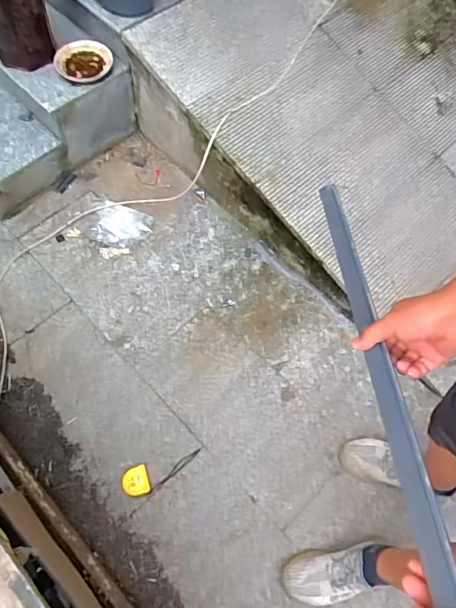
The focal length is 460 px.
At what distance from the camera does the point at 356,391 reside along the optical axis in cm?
130.1

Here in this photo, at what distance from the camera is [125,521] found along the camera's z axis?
1152 mm

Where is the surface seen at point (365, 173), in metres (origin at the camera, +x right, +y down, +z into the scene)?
(0.424, -0.402, 1.430)

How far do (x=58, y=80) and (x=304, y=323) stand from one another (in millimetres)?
1091

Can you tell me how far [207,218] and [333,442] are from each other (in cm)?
81.5

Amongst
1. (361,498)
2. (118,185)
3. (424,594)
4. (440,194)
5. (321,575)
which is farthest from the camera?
(118,185)

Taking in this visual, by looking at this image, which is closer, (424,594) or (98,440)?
(424,594)

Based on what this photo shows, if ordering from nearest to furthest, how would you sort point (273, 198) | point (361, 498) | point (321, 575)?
point (321, 575), point (361, 498), point (273, 198)

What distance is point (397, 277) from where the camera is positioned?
1362 mm

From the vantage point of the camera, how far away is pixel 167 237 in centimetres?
151.8

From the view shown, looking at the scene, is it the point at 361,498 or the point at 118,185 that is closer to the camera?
the point at 361,498

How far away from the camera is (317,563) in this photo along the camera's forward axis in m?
1.062

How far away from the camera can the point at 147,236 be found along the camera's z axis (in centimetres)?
151.9

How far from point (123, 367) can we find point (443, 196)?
113.1cm

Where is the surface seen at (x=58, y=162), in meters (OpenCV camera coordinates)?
(-0.576, -0.478, 1.568)

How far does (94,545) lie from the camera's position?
1131 mm

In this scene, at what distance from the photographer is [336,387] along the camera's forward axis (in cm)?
130.4

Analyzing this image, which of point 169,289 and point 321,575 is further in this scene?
point 169,289

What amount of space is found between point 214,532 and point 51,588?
0.403 meters

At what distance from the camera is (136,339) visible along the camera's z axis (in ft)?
4.468

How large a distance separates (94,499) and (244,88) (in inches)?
49.16

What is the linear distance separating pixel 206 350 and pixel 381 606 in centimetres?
76.1

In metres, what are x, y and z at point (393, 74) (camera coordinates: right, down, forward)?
(0.567, -0.787, 1.588)
